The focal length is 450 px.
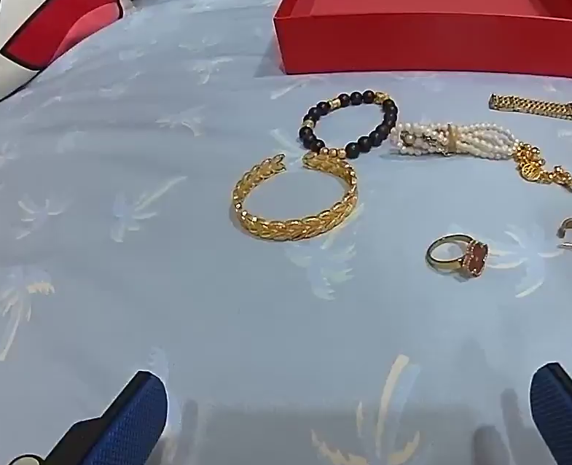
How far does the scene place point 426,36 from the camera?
27.8 cm

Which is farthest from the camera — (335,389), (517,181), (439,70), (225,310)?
(439,70)

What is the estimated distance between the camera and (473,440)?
0.386ft

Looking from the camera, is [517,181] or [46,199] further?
[46,199]

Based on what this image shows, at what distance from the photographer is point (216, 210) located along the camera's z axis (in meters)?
0.22

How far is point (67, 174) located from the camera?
27.6 centimetres

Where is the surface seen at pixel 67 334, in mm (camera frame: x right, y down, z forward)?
(-97, 43, 177)

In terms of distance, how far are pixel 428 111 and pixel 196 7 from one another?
1.115 ft

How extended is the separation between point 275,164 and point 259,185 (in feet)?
0.05

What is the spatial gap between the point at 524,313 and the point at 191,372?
124mm

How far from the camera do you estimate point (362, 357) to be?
0.15 metres

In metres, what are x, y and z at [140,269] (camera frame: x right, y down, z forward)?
(-0.067, 0.016, 0.199)

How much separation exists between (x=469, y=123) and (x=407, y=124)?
0.05 metres

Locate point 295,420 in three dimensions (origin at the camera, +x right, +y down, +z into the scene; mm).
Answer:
(2, 60, 135)

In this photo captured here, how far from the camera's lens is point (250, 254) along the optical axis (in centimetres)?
19.3

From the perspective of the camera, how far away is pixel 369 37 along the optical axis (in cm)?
28.9

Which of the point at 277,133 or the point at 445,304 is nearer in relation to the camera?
the point at 445,304

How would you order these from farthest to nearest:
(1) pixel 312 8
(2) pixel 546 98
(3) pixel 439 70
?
(1) pixel 312 8 → (3) pixel 439 70 → (2) pixel 546 98

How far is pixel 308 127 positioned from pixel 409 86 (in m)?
0.09

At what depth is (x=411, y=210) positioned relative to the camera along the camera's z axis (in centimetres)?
19.6

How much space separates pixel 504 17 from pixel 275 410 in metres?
0.28

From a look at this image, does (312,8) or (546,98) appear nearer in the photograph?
(546,98)

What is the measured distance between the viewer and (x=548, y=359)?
0.427ft
